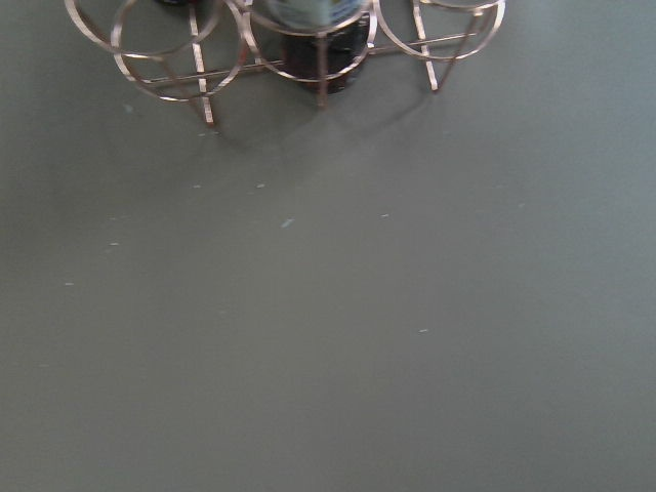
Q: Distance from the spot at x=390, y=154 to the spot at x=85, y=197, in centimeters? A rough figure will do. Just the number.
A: 23
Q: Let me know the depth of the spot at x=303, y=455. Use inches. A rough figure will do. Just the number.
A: 14
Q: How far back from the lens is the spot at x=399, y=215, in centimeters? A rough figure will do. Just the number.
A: 37
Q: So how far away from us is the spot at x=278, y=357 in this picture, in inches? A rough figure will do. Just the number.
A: 14
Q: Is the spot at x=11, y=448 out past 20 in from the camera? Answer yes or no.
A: No
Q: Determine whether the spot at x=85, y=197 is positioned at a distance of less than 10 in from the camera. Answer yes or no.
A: No
